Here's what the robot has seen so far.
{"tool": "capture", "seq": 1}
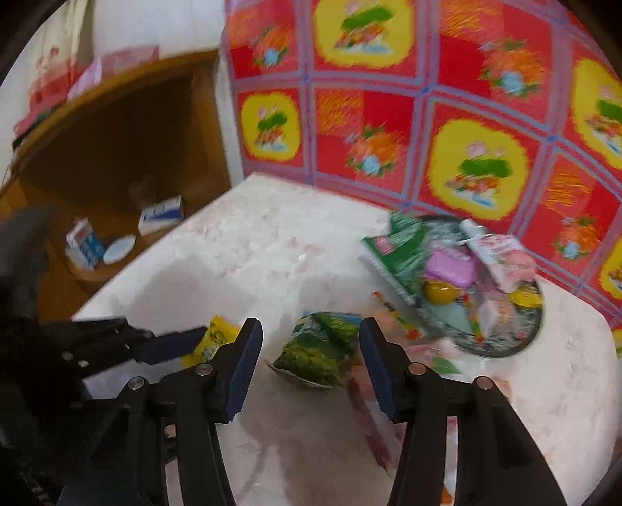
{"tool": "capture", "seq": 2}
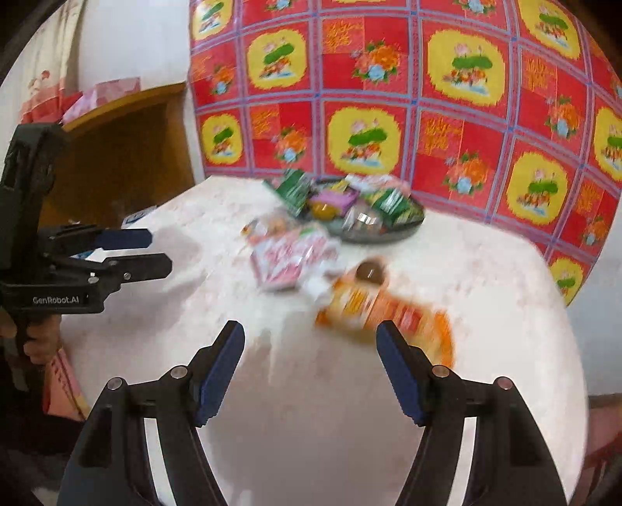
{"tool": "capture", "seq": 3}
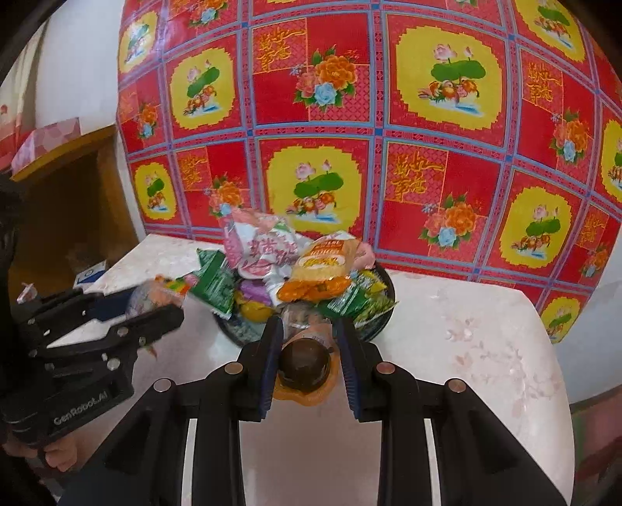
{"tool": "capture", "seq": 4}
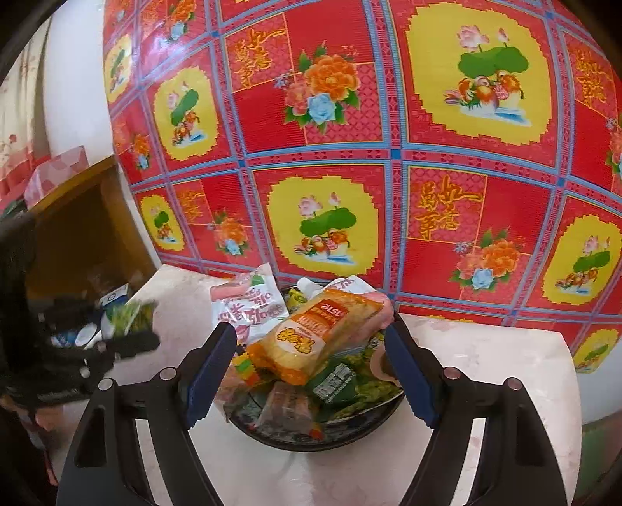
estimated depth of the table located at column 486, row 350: 16.6 cm
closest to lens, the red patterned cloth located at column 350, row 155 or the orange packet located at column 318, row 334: the orange packet
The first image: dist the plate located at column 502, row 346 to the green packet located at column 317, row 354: 14.1 cm
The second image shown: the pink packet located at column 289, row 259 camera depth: 17.8 cm
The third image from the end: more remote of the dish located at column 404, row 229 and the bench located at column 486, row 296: the dish
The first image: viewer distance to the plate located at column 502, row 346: 12.8 cm
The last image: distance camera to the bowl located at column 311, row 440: 12.8 cm
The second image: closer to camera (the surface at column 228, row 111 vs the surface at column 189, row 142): the surface at column 228, row 111
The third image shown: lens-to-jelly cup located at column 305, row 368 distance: 10.1 cm
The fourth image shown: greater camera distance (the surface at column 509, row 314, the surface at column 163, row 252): the surface at column 163, row 252
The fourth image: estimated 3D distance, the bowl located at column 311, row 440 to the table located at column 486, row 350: 17.1 cm
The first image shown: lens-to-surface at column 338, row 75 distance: 21.6 cm
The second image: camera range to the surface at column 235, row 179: 43.0 cm
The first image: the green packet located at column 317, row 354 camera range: 11.9 cm
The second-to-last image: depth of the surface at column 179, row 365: 16.6 cm
